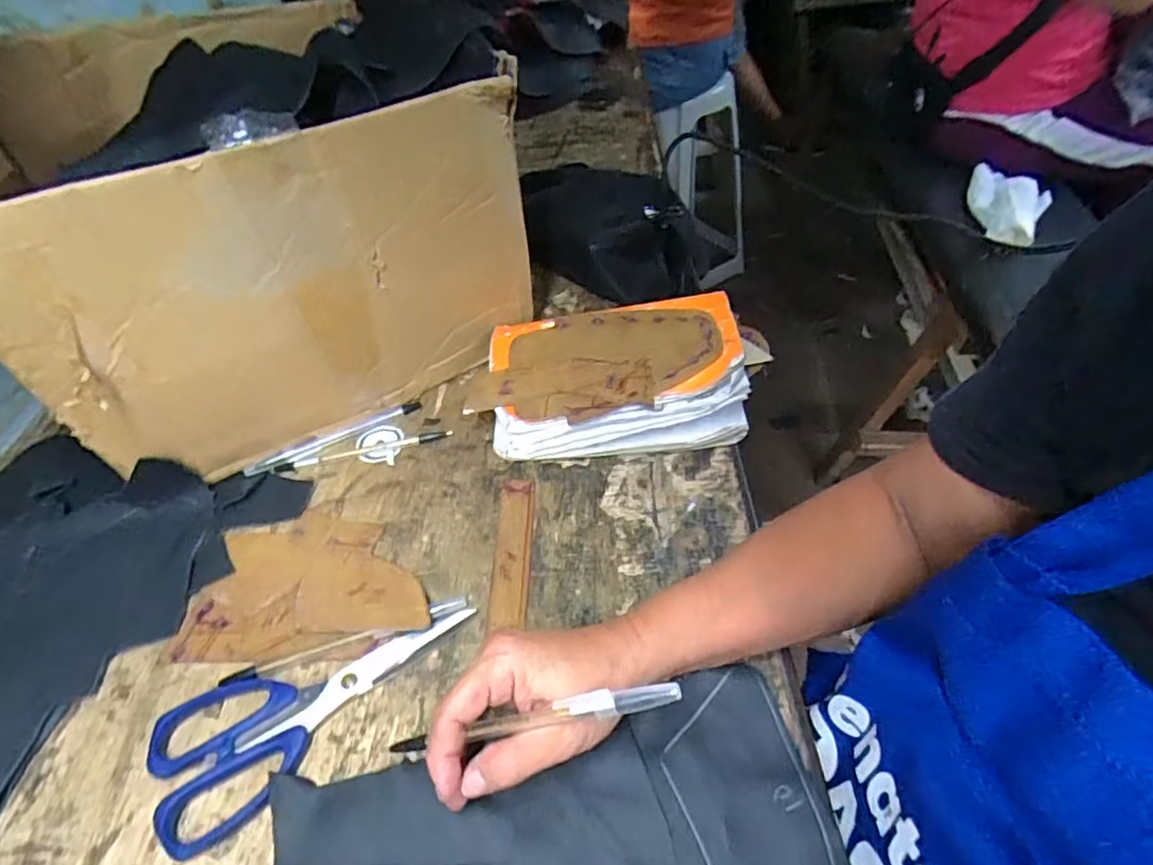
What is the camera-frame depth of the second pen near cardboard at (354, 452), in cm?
48.9
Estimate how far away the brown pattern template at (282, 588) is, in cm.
40.8
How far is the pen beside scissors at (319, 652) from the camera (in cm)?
37.5
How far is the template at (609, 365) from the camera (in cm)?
47.3
